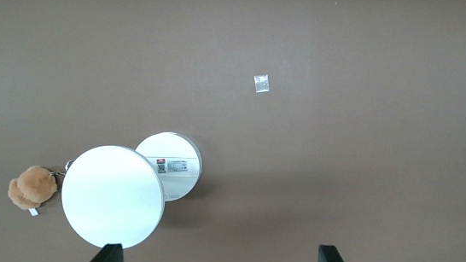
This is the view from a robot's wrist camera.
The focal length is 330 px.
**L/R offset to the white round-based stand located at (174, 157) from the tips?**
My estimate is 107 millimetres left.

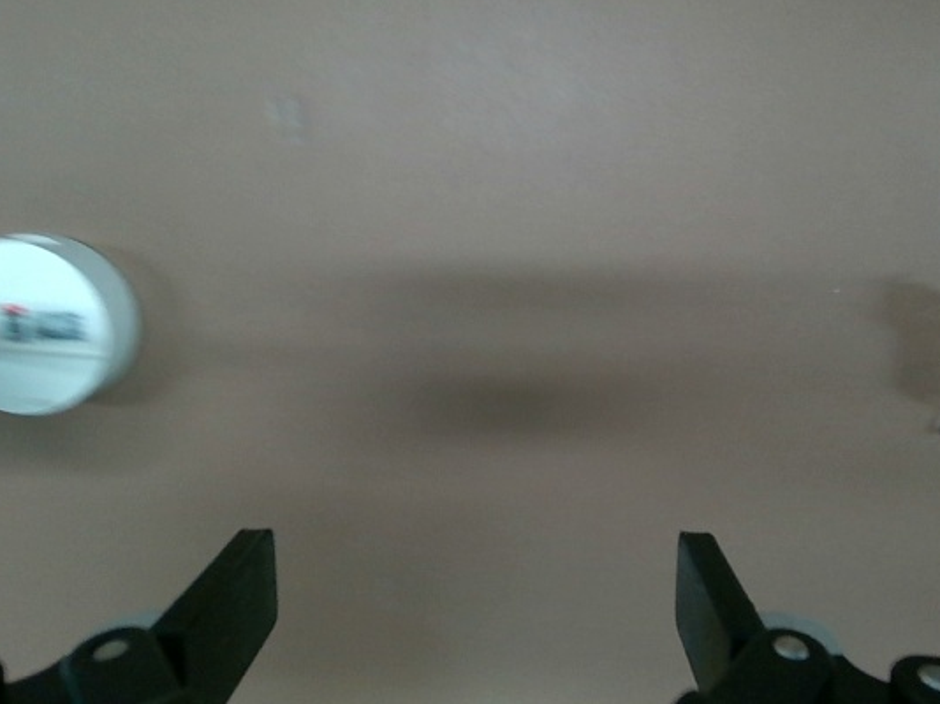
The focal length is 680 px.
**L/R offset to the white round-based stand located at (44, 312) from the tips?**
My estimate is 308 millimetres left.

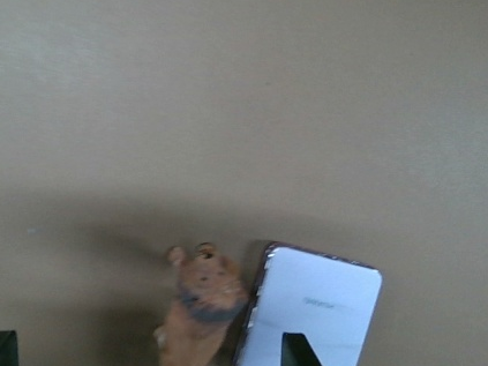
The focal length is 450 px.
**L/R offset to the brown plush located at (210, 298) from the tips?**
My estimate is 25 millimetres right.

